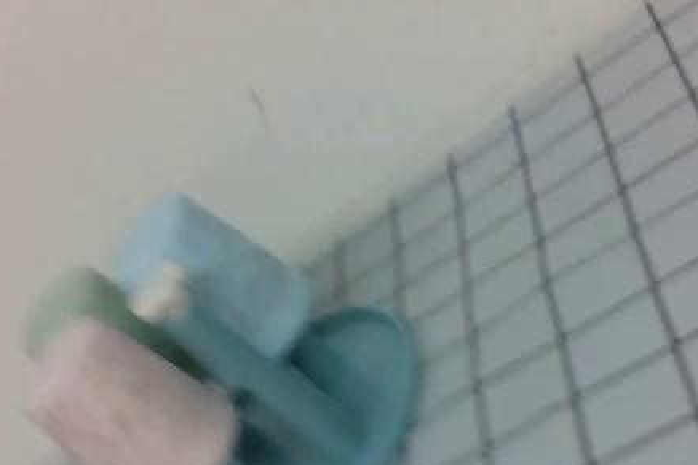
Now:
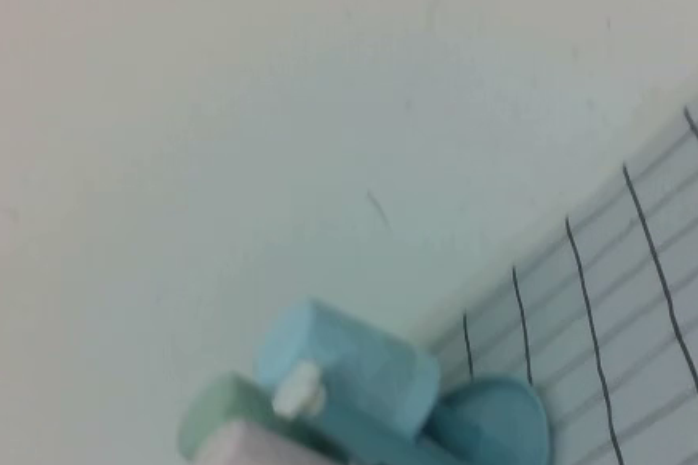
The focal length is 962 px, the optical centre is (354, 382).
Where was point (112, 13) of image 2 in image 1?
out of view
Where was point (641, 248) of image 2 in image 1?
[519, 193]
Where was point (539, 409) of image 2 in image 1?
[405, 349]
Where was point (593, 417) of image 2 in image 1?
[456, 360]
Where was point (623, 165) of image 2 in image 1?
[511, 105]
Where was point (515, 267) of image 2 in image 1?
[394, 200]
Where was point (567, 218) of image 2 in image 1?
[451, 153]
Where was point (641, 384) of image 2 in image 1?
[506, 332]
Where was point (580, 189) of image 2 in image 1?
[465, 126]
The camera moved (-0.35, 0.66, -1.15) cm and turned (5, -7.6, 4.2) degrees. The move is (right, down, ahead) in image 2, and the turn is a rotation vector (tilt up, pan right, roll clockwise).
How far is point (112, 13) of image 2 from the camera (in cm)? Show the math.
In image 1: out of view, so can't triangulate
Depth by eye ~ 51.0 cm
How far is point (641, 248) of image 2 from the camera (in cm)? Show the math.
In image 1: (519, 193)
Lens distortion: small
Corrected for the turn = (519, 193) rotated by (-5, 7.6, -4.2) degrees = (639, 258)
Parallax in y = 258 - 248 = 10 px
Pixels from centre = 258 - 382 = -124 px
Depth = (focal length * move down - pixels from centre * move ahead) / parallax = (962 * 0.66 - (-124) * (-1.15)) / 10 = (634.92 - 142.6) / 10 = 492.32 / 10 = 49.2 cm
